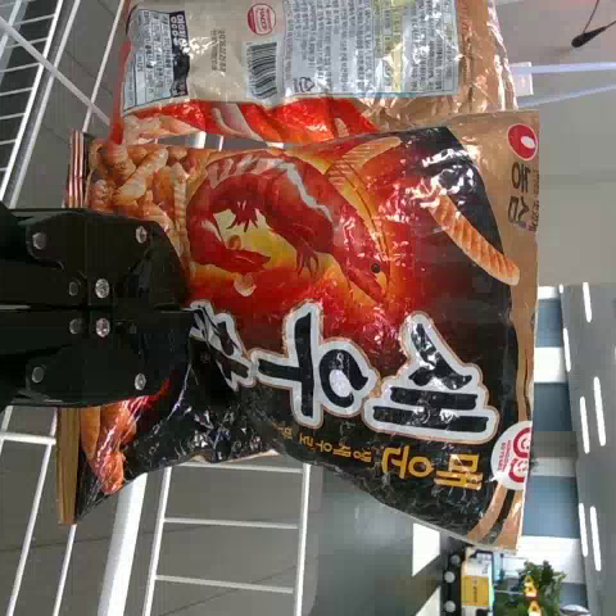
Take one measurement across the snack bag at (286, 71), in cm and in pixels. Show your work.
Real size ≈ 19.4 cm
Endpoints: (122, 71), (508, 71)
Apparent size = 508 − 122 = 386 px
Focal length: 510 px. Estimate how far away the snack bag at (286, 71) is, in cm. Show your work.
Depth = focal length × real size ÷ apparent size = 510 × 19.4 ÷ 386 = 25.6 cm
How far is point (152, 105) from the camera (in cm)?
24.4
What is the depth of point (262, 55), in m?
0.257
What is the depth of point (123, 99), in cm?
24.6
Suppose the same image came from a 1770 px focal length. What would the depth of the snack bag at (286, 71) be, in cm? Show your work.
Depth = focal length × real size ÷ apparent size = 1770 × 19.4 ÷ 386 = 89.0 cm
